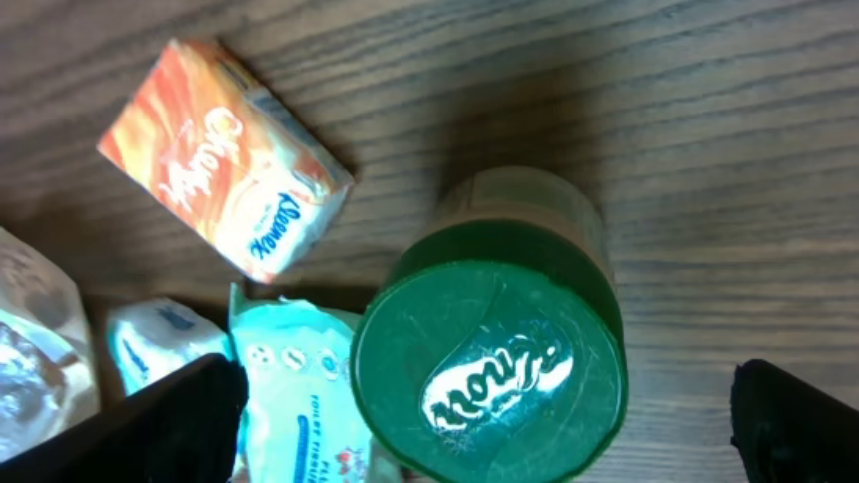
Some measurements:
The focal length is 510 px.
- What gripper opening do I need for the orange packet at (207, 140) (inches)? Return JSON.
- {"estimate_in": 2.1}
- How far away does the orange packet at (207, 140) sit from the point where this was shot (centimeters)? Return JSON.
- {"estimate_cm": 16.6}
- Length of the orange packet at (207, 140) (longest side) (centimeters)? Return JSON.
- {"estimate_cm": 7.7}
